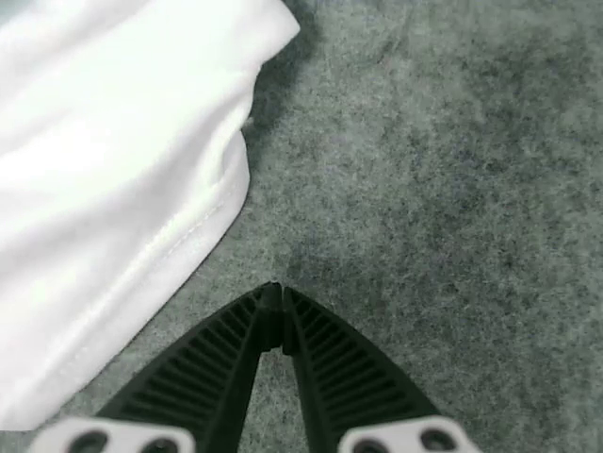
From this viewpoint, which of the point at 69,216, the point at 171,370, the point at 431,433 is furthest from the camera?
the point at 69,216

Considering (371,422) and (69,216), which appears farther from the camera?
(69,216)

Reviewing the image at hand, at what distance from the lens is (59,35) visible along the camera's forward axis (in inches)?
6.01

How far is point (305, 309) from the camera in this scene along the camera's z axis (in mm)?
122

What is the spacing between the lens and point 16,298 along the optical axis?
0.147 metres

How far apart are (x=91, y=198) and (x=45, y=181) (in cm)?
1.8

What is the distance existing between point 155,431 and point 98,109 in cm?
12.2

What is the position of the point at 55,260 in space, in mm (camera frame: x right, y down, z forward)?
(-84, 12, 148)

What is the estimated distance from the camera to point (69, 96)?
15.3 cm

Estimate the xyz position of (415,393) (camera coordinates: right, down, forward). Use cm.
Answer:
(2.3, 3.3, 8.3)

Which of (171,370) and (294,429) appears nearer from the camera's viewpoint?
(171,370)

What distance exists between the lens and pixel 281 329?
12.2 cm

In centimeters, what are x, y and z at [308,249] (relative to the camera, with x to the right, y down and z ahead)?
(0.4, 1.0, 16.1)

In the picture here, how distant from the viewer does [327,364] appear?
0.094 metres

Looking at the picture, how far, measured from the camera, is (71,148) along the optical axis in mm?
150

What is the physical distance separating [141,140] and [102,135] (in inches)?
0.57

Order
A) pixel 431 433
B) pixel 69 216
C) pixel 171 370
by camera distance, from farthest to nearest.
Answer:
1. pixel 69 216
2. pixel 171 370
3. pixel 431 433

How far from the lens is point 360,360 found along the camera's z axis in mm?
93

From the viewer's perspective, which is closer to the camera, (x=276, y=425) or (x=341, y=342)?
(x=341, y=342)

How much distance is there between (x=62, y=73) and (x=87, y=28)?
0.060 ft

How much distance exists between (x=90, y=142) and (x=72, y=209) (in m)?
0.024

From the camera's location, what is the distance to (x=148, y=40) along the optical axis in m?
0.156
